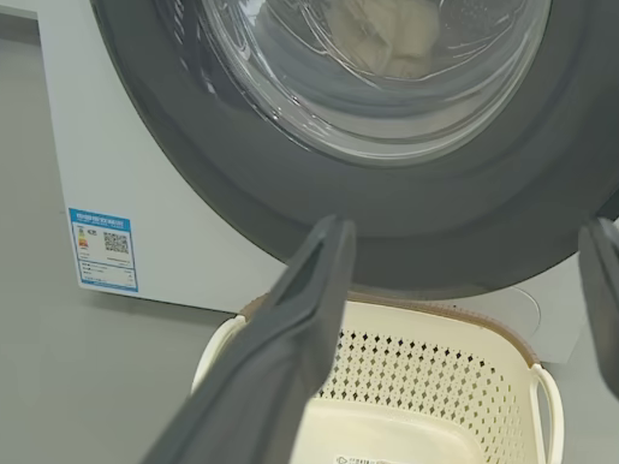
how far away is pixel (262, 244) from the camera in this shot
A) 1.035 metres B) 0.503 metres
B
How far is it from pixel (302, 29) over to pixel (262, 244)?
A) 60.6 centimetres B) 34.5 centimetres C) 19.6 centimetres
C
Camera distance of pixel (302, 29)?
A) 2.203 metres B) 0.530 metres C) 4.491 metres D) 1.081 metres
B
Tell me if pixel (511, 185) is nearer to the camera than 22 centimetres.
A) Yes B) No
B
